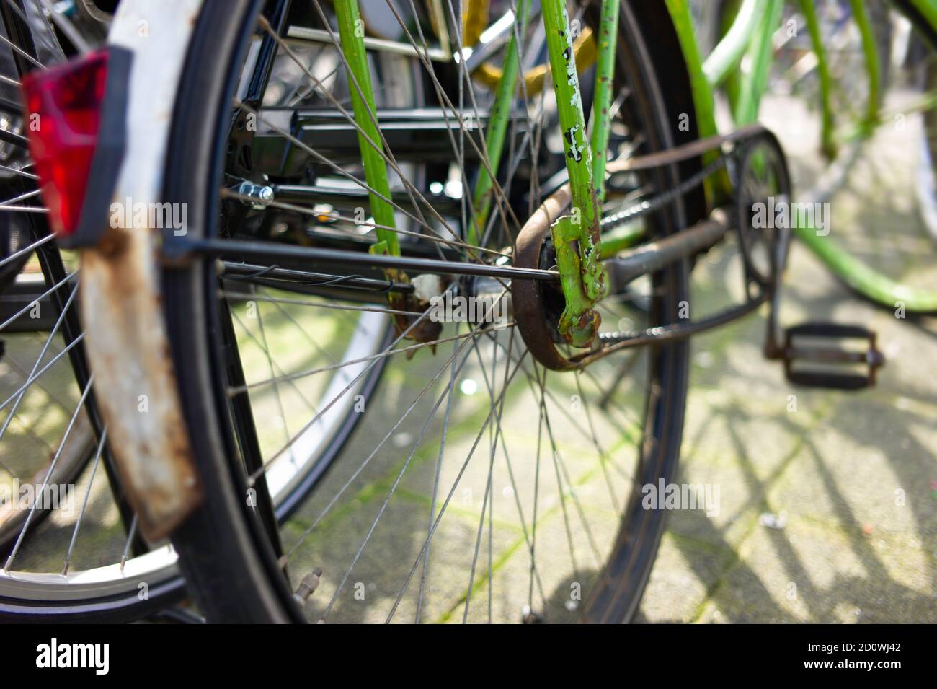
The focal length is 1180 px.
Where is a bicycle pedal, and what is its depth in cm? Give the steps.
Pixel: (831, 356)
Edge pixels: (783, 350), (884, 361)
Span in the image = √((884 - 783)² + (361 - 350)²) = 102 px
True span ≈ 11.0 cm
Depth = focal length · true span / span in the image = 1180 · 11.0 / 102 = 127.3 cm
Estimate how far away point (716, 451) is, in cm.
122.1
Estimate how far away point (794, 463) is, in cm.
118.2
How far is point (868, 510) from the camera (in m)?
1.083
